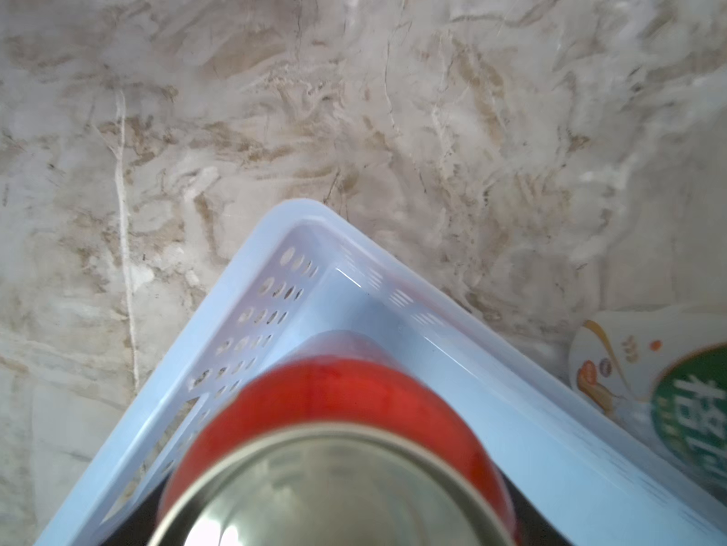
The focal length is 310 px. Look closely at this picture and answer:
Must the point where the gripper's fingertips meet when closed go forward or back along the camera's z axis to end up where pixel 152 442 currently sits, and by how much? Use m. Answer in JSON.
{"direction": "forward", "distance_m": 0.019}

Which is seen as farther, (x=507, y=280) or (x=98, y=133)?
(x=98, y=133)

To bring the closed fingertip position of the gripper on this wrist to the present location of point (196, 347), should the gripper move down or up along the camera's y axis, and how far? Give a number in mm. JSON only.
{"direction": "up", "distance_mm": 25}

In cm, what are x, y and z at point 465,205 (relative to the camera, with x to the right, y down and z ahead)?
(6.2, -3.9, 19.5)

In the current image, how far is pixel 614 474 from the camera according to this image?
0.175m

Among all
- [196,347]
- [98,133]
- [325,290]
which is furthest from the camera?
[98,133]

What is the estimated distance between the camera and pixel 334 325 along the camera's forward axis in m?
0.188

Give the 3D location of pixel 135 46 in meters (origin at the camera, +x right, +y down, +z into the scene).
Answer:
(-0.174, -0.161, 0.218)

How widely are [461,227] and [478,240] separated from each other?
1.2 cm

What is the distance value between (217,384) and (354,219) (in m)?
0.118

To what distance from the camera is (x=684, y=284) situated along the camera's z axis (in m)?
0.187

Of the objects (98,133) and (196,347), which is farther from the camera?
(98,133)

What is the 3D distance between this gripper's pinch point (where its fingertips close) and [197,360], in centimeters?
6.0

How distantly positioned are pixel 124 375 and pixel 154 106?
0.180 metres

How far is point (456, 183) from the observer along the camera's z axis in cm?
19.7

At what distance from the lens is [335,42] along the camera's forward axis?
0.689 ft

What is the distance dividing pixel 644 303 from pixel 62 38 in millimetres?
440

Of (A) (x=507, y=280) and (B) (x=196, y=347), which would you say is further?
(A) (x=507, y=280)

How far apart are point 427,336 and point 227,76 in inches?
8.48

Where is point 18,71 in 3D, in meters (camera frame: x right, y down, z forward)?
(-0.276, -0.150, 0.220)

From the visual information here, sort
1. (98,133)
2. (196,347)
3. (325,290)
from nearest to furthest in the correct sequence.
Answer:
(196,347) → (325,290) → (98,133)

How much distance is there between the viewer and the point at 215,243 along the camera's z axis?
20.0 centimetres

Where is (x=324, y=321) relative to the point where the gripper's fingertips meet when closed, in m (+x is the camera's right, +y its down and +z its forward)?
(-0.017, -0.023, 0.094)

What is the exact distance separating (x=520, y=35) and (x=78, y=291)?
0.340m

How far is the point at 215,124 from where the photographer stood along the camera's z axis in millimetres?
208

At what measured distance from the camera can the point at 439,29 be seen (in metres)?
0.208

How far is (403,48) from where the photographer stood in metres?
0.207
